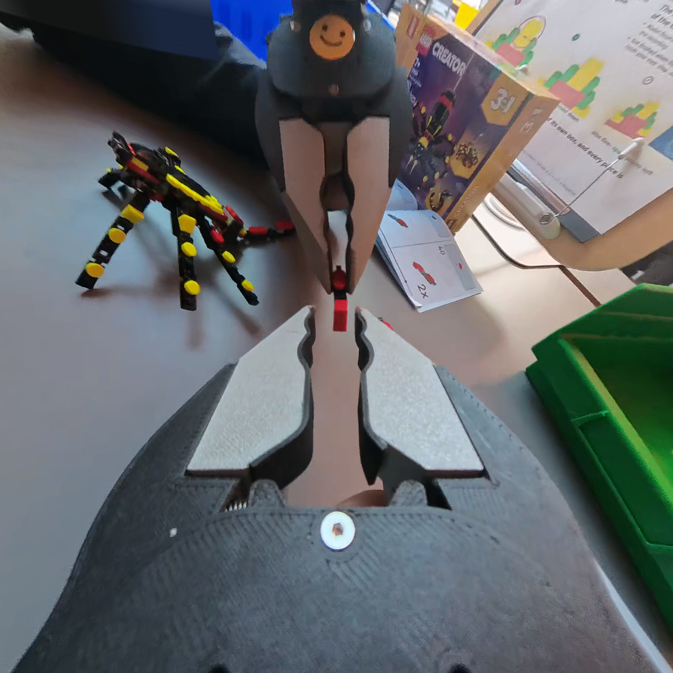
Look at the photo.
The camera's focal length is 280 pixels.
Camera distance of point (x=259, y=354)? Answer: about 9.9 cm
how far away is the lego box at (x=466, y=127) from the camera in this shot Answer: about 27.4 cm
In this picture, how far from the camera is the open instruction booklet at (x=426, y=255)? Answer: about 28.8 cm
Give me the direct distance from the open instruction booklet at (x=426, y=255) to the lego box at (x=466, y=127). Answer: about 12.5 cm
